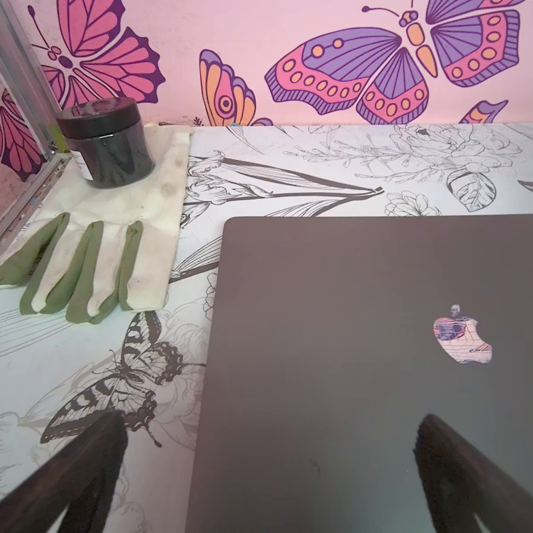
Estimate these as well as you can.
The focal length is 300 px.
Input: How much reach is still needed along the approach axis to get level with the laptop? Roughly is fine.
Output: 9 cm from the fingertips.
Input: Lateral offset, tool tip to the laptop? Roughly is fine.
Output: 14 cm to the right.
